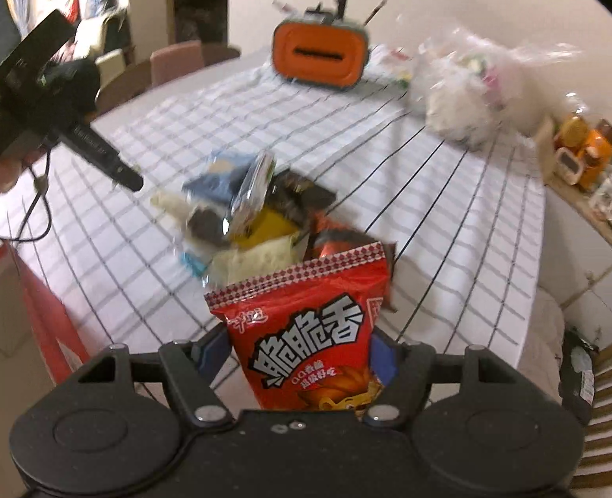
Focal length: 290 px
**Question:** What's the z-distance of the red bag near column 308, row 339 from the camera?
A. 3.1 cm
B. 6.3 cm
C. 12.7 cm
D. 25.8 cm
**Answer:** C

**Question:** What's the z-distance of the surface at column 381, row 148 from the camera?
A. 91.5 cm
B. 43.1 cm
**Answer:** B

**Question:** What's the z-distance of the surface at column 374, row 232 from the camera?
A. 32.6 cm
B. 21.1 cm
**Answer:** A

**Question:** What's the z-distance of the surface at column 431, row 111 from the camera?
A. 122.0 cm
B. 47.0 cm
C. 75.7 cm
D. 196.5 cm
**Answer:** B

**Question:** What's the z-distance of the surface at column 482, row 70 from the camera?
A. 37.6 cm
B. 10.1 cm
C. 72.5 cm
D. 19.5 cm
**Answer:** A

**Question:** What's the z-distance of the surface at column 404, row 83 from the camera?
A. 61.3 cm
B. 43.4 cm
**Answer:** A

